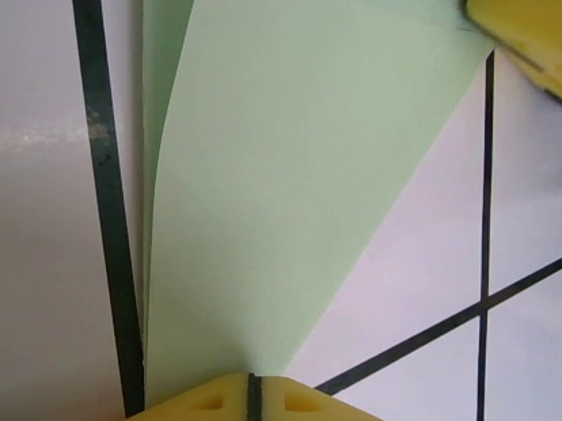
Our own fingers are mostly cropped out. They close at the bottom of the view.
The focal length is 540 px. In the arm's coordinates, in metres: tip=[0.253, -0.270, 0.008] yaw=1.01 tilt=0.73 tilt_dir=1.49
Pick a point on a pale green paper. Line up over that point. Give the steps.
Pale green paper: at (312, 99)
Going straight down, the gripper lands at: (243, 397)
Offset right in the picture ≈ 0.016 m
Offset up in the picture ≈ 0.052 m
Picture right, in the arm's axes = (cos(yaw), sin(yaw)) = (cos(1.01), sin(1.01)) = (0.532, 0.847)
Picture up, in the arm's axes = (-sin(yaw), cos(yaw)) = (-0.847, 0.532)
Move = offset right * picture right + offset up * picture up = 0.016 * (0.532, 0.847) + 0.052 * (-0.847, 0.532) = (-0.036, 0.041) m
Target = tip + move = (0.253, -0.270) + (-0.036, 0.041) = (0.217, -0.229) m
Distance to move = sqrt((-0.036)^2 + 0.041^2) = 0.055 m
Lined up already (within 0.02 m)? 0.055 >= 0.02, so no
